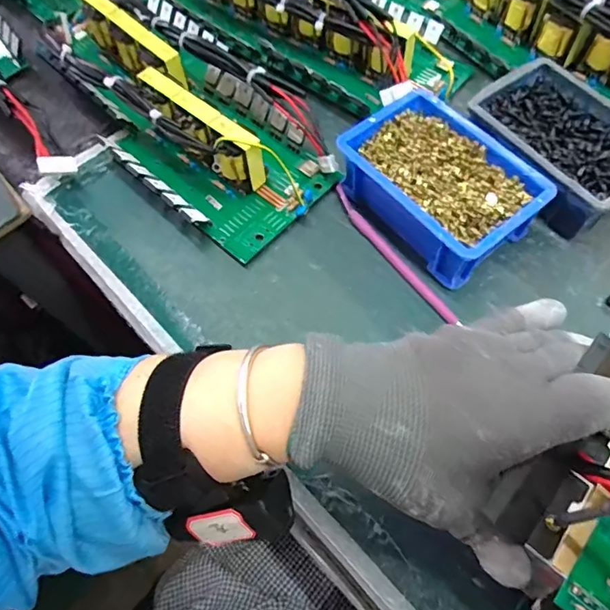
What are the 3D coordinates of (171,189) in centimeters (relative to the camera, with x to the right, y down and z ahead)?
(-11.4, -9.9, 42.1)

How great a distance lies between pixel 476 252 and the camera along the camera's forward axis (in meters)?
0.342

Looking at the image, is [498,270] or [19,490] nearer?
[19,490]

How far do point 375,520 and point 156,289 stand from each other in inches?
9.35

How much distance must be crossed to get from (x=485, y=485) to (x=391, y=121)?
0.974 feet

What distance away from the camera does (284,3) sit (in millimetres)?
469

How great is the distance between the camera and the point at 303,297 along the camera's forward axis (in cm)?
39.7

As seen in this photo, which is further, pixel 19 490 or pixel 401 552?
pixel 401 552

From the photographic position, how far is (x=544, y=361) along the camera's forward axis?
239 mm

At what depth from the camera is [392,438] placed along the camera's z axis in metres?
0.218

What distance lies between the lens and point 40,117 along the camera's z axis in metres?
0.425

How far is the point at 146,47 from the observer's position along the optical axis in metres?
0.452

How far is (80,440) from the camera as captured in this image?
237mm

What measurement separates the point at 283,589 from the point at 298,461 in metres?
0.289

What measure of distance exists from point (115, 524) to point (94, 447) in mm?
37

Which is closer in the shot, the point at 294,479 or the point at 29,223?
the point at 294,479

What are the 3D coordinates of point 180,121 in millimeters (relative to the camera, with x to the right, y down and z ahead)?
(-106, -156, 417)

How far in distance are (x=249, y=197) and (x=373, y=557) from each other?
0.291 metres

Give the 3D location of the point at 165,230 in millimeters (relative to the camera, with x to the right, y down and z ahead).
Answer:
(-121, -65, 427)

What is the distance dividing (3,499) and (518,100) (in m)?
0.455

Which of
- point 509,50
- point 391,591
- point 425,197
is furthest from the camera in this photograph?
point 509,50

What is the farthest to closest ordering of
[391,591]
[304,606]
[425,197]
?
[304,606] → [425,197] → [391,591]

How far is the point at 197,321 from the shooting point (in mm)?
388
